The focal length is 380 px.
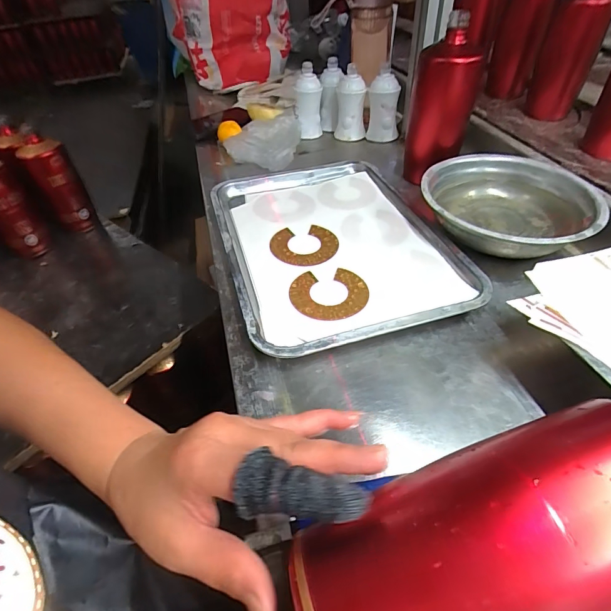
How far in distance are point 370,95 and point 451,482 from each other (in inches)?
26.87

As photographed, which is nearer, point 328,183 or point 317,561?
point 317,561

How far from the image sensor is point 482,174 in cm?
52.9

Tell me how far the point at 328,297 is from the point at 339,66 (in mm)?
537

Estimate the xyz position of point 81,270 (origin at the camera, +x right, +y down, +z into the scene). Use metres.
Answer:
(-0.447, -0.071, 0.754)

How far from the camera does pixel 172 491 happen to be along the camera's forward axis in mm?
185

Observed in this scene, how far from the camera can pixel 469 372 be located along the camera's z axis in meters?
0.345

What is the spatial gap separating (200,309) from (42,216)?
1.471 feet

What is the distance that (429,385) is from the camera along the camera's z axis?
0.335m

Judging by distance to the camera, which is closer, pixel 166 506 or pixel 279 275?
pixel 166 506

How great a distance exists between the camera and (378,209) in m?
0.521

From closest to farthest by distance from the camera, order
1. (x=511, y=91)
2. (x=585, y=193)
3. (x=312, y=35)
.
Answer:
(x=585, y=193)
(x=511, y=91)
(x=312, y=35)

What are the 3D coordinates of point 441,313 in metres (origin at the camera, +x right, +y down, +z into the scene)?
(0.133, 0.008, 0.368)

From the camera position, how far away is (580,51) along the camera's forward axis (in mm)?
609

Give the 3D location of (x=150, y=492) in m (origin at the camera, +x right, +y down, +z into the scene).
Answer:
(-0.081, 0.098, 0.197)

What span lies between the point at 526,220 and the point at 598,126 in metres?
0.230

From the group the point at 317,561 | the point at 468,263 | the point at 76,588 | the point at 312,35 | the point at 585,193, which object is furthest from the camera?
the point at 312,35

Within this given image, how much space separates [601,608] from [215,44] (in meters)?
1.127

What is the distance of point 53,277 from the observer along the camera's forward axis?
2.473ft

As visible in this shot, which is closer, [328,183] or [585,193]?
[585,193]

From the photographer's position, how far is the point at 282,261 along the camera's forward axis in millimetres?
461

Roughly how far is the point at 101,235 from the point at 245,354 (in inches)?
24.05

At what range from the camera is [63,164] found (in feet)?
2.418
